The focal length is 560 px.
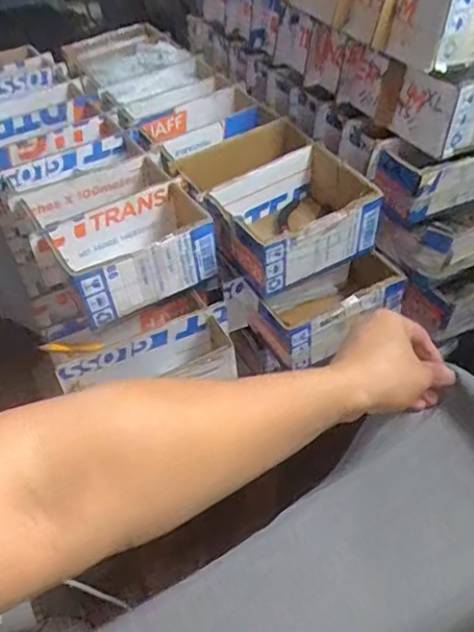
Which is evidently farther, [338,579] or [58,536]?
[338,579]

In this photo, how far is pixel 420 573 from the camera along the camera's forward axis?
0.409 metres

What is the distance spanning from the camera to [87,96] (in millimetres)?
816

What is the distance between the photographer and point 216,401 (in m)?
0.329

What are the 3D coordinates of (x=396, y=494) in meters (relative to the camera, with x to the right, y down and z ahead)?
(0.131, 0.146, 0.451)

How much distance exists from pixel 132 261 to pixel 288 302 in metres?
0.217

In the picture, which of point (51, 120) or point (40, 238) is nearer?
point (40, 238)

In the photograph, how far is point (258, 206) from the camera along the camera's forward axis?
67.0cm

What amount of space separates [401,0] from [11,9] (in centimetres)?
155.2

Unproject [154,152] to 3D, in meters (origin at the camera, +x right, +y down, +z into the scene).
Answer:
(-0.101, -0.200, 0.682)

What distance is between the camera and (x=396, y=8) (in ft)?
1.768

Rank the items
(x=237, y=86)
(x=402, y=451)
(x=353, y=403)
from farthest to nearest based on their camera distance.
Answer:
(x=237, y=86), (x=402, y=451), (x=353, y=403)

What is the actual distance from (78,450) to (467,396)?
0.349m

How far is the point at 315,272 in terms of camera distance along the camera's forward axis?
608 millimetres

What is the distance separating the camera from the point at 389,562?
41.7cm

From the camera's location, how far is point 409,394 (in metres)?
0.423

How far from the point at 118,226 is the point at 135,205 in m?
0.031

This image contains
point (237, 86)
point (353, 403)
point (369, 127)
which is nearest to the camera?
point (353, 403)

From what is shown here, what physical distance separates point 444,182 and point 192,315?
0.315 m

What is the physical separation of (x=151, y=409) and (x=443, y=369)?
28.3 cm

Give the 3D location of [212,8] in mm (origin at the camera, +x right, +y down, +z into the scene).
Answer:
(-39, -500, 911)

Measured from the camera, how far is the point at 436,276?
68.0 centimetres

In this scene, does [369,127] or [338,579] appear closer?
[338,579]
